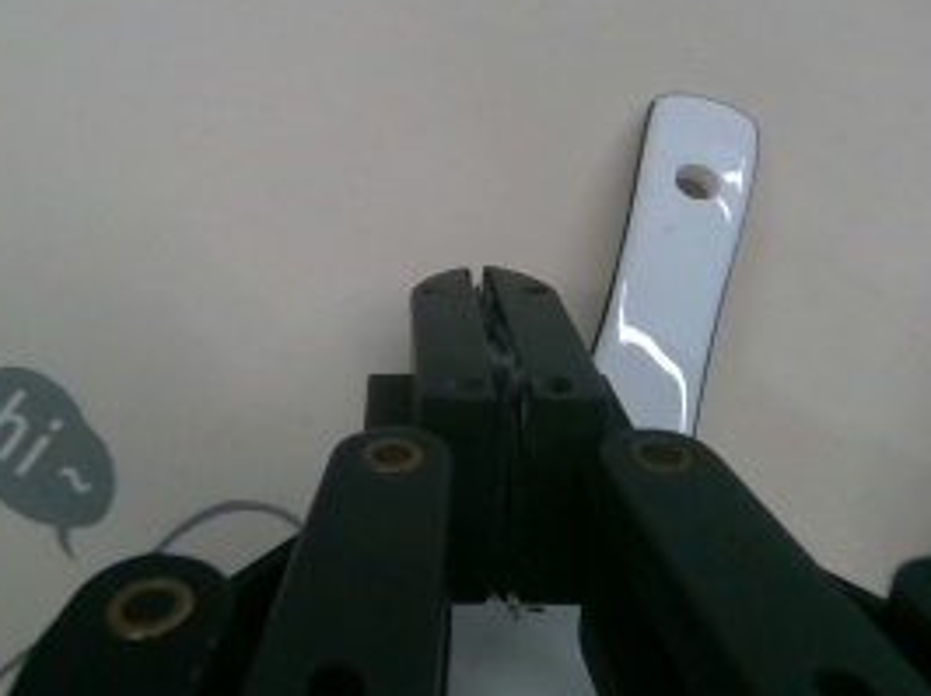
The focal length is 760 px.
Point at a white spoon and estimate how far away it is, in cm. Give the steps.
Position in the image: (687, 246)
Opposite edges: (621, 251), (727, 274)
Size in the image = √((727 − 621)² + (274 − 251)²) = 108 px
Real size ≈ 1.7 cm
Distance from the camera = focal length × real size ÷ size in the image = 760 × 1.7 ÷ 108 = 12.0 cm
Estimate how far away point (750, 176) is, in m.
0.12
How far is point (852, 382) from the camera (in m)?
0.11
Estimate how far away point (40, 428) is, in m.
0.12
